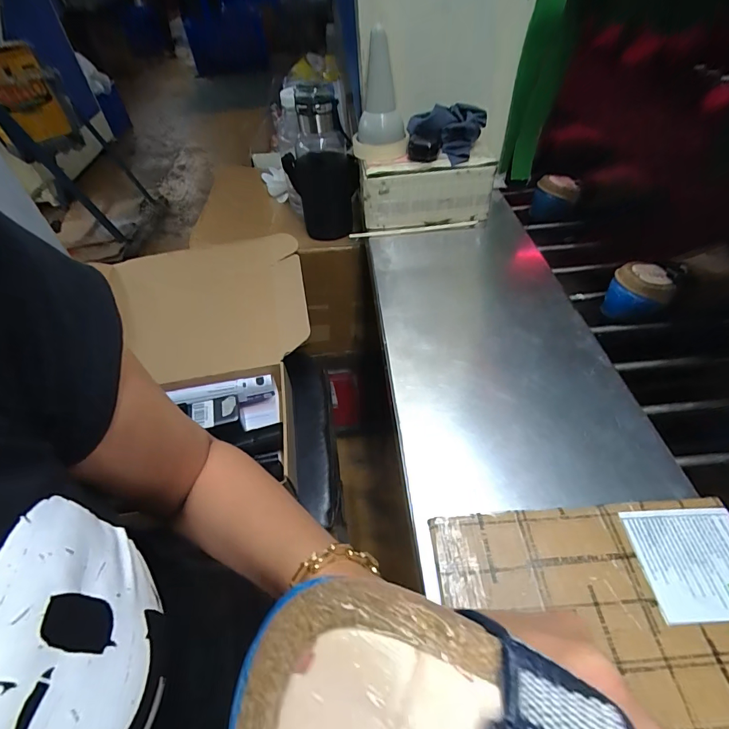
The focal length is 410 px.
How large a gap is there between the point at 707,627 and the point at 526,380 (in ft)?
0.76

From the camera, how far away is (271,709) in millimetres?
94

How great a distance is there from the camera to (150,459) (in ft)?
0.77

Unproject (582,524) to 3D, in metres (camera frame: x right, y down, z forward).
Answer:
(0.171, 0.125, 0.321)

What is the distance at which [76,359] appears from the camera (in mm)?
176

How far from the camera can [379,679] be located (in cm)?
9.3

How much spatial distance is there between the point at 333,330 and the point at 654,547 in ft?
2.43

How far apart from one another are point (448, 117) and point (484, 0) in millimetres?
132

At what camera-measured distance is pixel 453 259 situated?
2.201 feet

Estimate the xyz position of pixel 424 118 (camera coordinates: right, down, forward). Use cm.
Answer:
(9.1, -36.9, 61.5)

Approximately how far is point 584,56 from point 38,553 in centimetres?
90.8

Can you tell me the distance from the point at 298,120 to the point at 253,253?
24.2 cm

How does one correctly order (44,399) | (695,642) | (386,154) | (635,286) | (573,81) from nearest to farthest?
(44,399), (695,642), (635,286), (386,154), (573,81)

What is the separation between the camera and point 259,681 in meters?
0.10

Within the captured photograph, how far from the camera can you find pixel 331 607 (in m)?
0.10

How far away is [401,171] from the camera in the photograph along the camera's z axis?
58.6 centimetres

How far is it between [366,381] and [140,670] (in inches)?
37.92

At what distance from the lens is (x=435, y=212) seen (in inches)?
24.93

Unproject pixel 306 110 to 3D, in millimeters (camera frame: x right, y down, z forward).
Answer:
(-96, -418, 675)

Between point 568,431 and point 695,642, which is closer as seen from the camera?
point 695,642

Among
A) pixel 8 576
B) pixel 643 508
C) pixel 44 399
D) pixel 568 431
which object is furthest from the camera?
pixel 568 431

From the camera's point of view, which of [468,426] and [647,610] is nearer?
[647,610]
